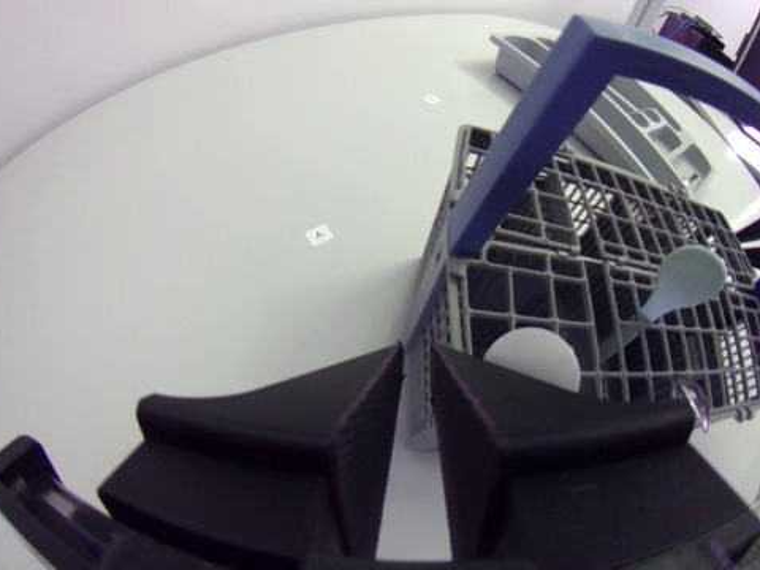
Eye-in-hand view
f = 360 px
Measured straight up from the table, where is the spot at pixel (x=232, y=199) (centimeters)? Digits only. 0.0
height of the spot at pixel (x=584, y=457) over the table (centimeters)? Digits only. 18.1
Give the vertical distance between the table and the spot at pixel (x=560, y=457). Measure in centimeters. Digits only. 18.0
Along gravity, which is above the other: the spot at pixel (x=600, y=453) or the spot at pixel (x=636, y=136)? spot at pixel (x=600, y=453)
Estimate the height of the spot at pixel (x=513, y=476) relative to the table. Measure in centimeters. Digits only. 17.7
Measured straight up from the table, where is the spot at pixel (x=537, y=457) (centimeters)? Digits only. 18.0
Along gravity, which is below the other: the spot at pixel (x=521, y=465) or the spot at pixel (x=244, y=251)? spot at pixel (x=244, y=251)
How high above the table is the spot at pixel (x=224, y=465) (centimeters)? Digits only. 17.1
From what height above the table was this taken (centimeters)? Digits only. 22.1
